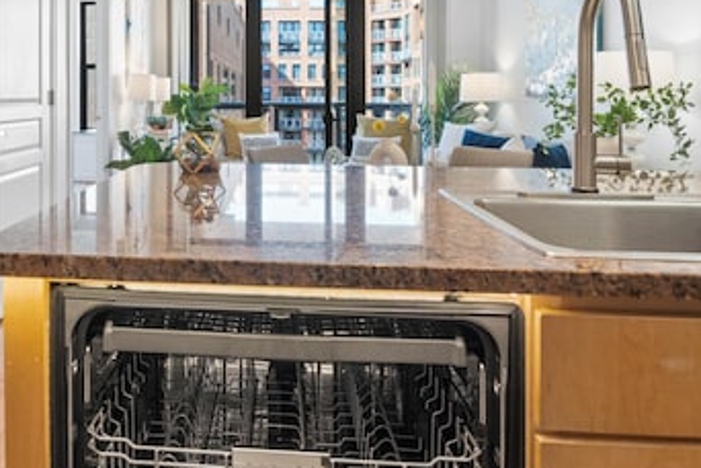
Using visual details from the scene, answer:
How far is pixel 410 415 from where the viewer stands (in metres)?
1.29

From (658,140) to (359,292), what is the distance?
4457mm

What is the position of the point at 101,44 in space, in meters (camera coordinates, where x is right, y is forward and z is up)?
(-1.86, 6.29, 1.42)

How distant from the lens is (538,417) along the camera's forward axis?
35.9 inches

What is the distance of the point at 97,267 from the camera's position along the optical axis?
34.8 inches

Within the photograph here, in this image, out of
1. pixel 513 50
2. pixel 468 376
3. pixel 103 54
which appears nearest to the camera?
pixel 468 376

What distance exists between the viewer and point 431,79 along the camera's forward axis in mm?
8475

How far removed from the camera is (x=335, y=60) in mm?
7905

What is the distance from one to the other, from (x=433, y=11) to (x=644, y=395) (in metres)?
7.84

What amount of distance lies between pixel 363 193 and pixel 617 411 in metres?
0.76

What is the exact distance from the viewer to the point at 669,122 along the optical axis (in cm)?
463

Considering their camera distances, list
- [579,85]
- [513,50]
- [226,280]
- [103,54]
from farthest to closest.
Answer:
1. [513,50]
2. [103,54]
3. [579,85]
4. [226,280]

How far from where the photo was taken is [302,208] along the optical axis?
4.39 ft

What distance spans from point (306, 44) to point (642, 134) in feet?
14.3

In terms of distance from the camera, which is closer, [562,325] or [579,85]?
[562,325]

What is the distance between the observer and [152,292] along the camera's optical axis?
94 cm

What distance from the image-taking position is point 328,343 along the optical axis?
953 mm

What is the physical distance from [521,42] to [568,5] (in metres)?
1.18

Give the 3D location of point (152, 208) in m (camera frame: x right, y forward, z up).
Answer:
(-0.30, 1.30, 0.04)

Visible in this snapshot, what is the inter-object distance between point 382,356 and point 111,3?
19.3 ft

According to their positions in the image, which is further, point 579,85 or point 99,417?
point 579,85

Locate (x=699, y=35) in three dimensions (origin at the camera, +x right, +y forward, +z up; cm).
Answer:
(172, 458, 99)

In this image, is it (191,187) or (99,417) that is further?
(191,187)
